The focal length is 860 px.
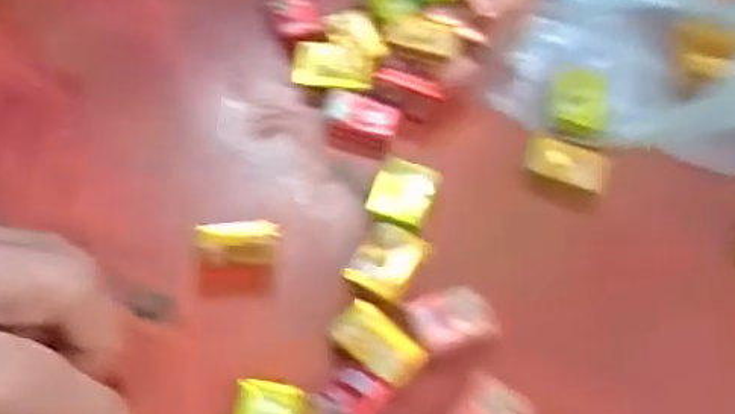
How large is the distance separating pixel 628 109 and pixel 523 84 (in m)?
0.04

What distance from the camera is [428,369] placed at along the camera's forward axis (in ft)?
0.86

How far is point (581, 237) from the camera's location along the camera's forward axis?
11.67 inches

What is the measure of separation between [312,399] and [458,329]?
0.05 metres

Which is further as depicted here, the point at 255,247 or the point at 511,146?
the point at 511,146

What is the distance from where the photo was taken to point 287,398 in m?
0.26

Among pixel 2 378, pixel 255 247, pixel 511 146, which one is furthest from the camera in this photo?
pixel 511 146

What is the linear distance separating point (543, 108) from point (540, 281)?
0.235 ft

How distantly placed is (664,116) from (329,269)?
0.453 ft

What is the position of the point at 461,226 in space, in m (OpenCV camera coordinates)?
(0.031, 0.006, 0.290)

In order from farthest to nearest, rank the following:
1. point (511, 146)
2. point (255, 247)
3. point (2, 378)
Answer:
point (511, 146) → point (255, 247) → point (2, 378)

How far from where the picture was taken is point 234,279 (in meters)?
0.28

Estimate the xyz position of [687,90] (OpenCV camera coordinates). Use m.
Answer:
(0.116, -0.043, 0.323)

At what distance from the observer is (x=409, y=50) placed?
312 mm

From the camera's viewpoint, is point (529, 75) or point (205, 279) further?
point (529, 75)

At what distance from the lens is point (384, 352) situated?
0.26 meters

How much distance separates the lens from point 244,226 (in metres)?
0.28

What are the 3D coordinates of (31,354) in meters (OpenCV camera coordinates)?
(-0.086, 0.038, 0.217)

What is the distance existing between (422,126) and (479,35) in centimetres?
4.4

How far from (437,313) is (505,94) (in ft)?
0.32

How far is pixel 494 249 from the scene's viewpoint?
28.8 centimetres

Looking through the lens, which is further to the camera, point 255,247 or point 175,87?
point 175,87

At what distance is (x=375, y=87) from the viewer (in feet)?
1.04
